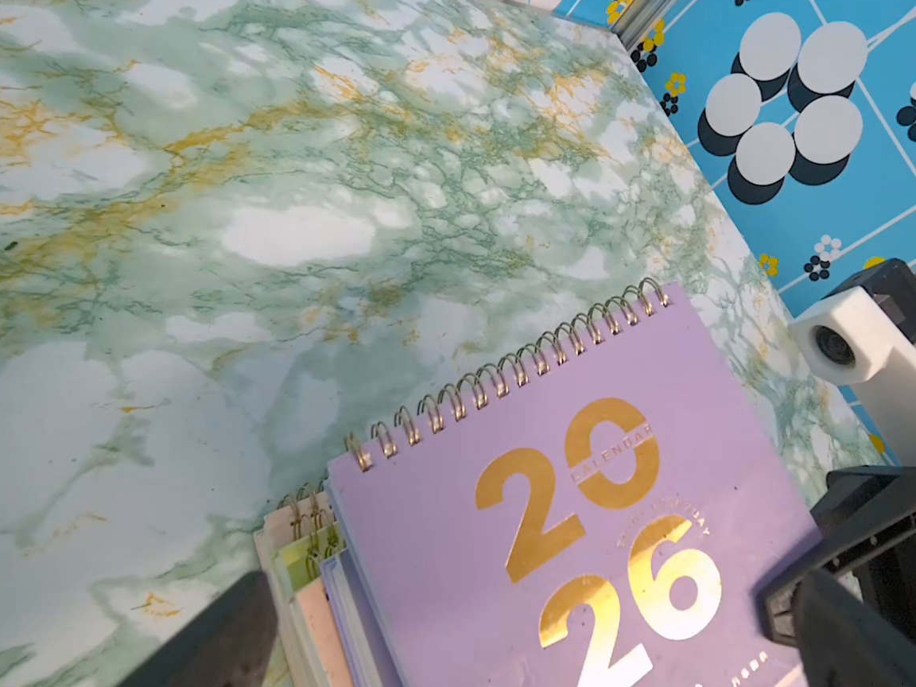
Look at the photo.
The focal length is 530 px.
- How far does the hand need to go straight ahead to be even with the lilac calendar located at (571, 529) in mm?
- 69 millimeters along the approach axis.
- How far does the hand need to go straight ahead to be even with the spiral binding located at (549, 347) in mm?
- 111 millimeters along the approach axis.
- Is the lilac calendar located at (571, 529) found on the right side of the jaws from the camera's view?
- Yep.
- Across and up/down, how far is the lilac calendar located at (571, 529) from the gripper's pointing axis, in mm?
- The gripper should go 16 millimeters right and 63 millimeters down.
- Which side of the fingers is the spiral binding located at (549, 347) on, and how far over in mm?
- 10 millimeters right, roughly.
